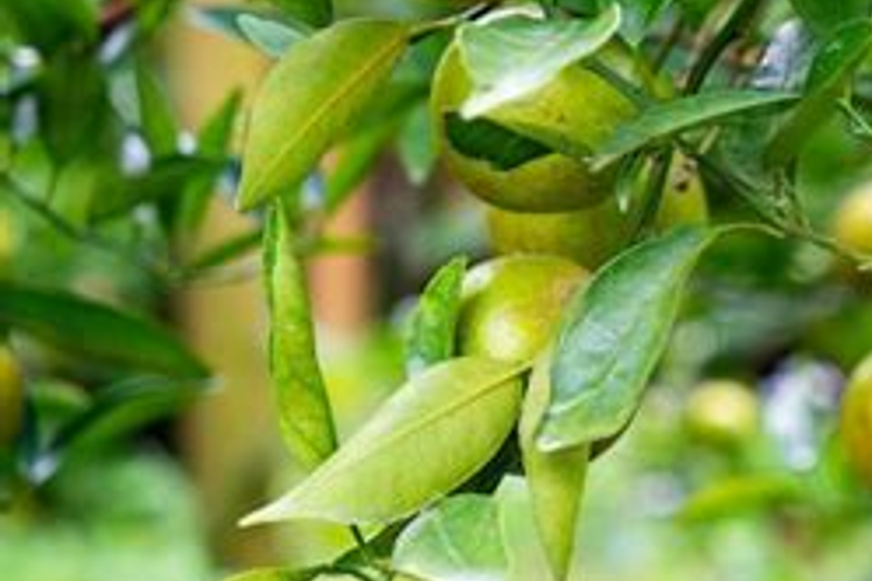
Along whichever side is longest, how long is the green leaf at 411,446? Approx. 7.0 cm
For this image, determine the depth of the green leaf at 411,446. Approx. 81.3 cm
